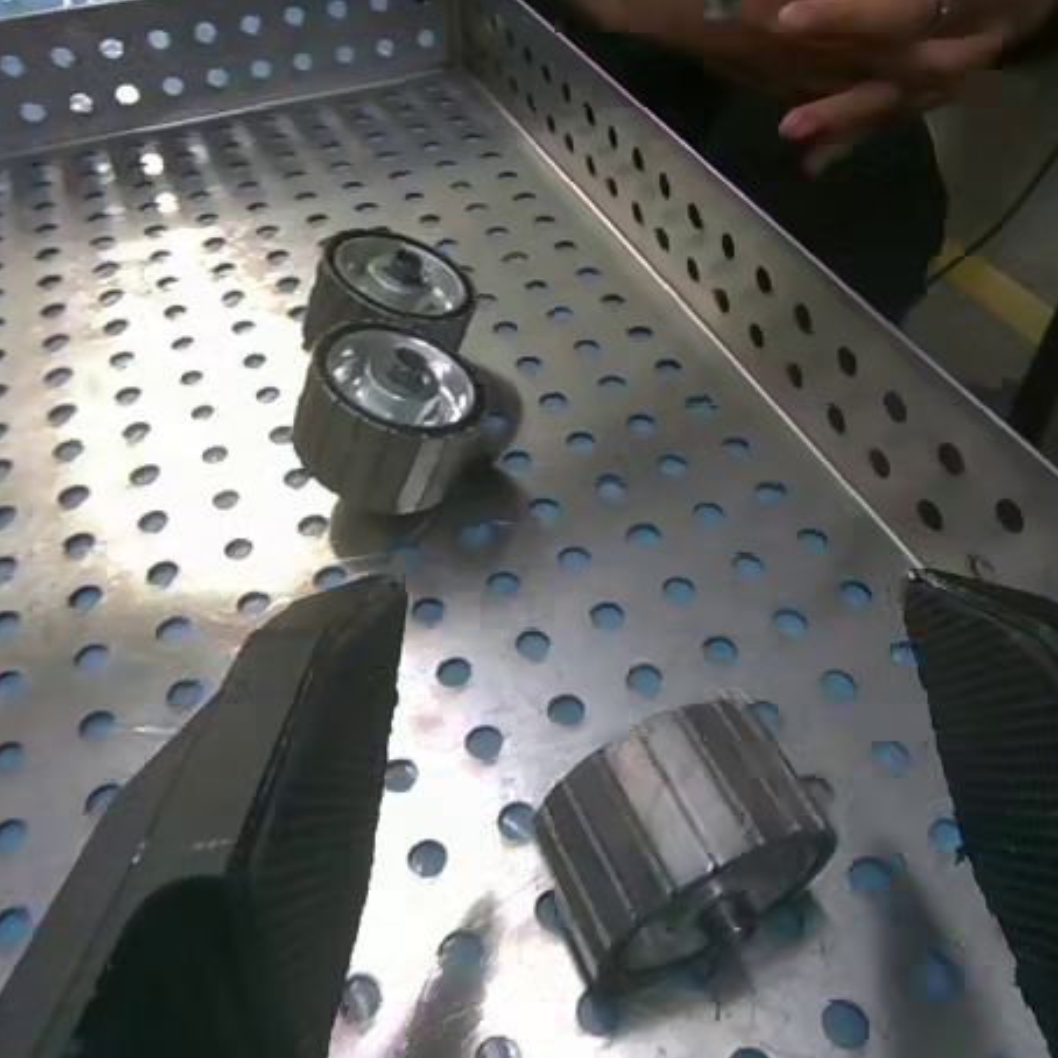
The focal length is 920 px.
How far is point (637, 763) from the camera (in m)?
0.131
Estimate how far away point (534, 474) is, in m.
0.203
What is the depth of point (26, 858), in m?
0.149
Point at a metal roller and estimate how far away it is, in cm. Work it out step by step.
Location: (686, 826)
Endpoints: (563, 912), (790, 770)
Size in the image = √((790 - 563)² + (912 - 770)²) = 268 px
Physical size ≈ 3.8 cm
Depth = focal length · physical size / size in the image = 920 · 3.8 / 268 = 13.0 cm
